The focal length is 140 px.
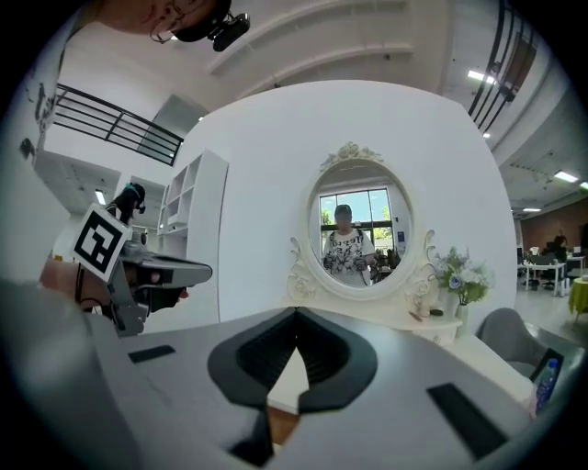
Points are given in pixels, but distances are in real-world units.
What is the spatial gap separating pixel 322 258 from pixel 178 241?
4.717 feet

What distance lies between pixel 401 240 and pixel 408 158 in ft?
1.23

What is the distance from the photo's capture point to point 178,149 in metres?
2.30

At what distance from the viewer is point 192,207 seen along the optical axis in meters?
0.82

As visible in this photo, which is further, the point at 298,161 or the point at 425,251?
the point at 298,161

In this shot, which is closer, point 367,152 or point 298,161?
point 367,152

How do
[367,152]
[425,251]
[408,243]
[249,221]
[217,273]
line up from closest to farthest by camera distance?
[425,251] → [408,243] → [367,152] → [249,221] → [217,273]

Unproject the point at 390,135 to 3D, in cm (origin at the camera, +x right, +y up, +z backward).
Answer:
(47.1, 51.3, -51.6)

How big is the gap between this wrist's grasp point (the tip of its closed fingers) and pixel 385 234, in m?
0.57

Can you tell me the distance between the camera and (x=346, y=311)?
514 mm

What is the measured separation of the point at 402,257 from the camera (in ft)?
1.55

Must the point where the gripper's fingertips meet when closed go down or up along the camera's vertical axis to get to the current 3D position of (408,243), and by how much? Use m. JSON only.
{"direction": "up", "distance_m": 0.032}

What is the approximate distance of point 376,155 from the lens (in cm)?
52.6

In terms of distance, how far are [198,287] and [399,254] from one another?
1.19 metres

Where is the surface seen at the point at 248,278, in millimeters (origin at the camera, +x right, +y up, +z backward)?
(-290, -245, -806)

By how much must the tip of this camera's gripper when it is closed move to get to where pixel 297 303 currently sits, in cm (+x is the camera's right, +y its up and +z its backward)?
(1.2, -25.2, -51.0)

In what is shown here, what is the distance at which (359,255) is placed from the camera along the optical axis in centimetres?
55.7

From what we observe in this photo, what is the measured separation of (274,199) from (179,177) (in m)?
1.20

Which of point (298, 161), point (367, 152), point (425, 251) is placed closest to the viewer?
point (425, 251)

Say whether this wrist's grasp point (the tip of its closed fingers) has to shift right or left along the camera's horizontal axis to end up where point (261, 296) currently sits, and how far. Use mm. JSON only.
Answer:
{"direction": "left", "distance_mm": 190}

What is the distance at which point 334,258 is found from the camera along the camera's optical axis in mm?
597

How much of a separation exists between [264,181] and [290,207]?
29.3 centimetres

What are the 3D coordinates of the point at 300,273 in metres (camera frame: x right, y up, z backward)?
(0.022, -0.160, -0.630)

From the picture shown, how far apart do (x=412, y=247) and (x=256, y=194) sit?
86.9 cm

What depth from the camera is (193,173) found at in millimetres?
985

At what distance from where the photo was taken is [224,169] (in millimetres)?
1052

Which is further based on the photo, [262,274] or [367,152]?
[262,274]
